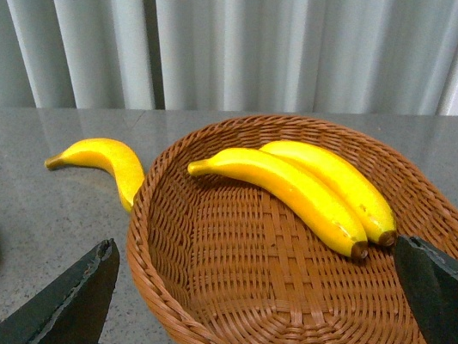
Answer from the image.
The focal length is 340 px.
How much left-right adjustment before the fingers are lined up with the banana at pixel <302, 193>? Roughly is fine. Reply in plain English.
I'd say 7 cm to the right.

Is the wicker basket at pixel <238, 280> less than 30 cm away from the gripper tips or not? (yes/no)
Yes.

How far is the banana at pixel <302, 193> in front of your fingers, counting only the gripper's forward direction? Roughly is fine. Reply in plain English.
That'd be 20 cm.

